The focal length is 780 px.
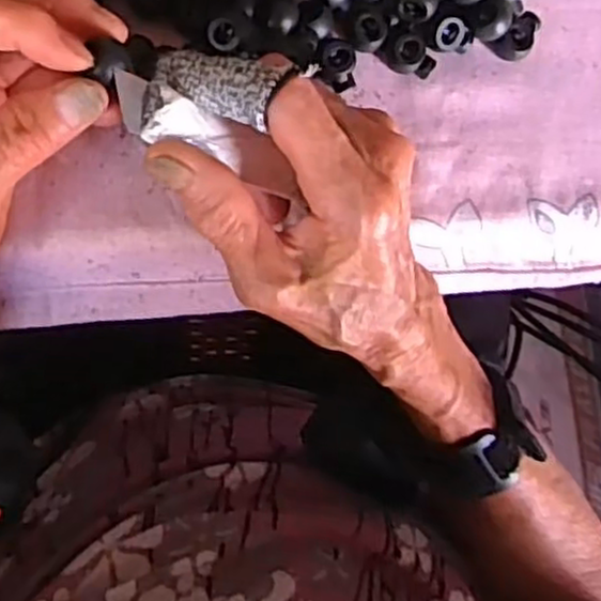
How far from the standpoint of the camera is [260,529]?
1.145 feet

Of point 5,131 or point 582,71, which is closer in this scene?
point 5,131

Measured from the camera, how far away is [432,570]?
1.228 ft

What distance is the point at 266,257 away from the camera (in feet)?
0.864

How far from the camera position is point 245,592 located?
0.341 m

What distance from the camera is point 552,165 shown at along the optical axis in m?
0.343

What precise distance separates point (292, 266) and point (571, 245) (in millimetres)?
161

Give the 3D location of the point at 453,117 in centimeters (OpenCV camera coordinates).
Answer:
(6.5, -8.0, 33.2)

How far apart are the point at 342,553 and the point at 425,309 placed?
0.119 m

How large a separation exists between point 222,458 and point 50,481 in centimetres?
10.2

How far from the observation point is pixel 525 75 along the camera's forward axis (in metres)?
0.337

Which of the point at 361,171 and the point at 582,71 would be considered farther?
the point at 582,71

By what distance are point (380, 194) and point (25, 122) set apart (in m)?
0.113

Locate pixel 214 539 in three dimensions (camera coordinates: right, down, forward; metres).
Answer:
(-0.038, 0.099, 0.350)

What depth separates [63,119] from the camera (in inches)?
9.31

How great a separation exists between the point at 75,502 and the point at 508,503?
20.1 cm

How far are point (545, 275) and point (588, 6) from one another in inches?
4.83

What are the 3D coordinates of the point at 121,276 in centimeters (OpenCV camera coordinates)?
(-7.6, -1.2, 32.7)

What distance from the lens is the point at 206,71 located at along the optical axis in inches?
9.66

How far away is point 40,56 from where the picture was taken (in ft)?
0.751
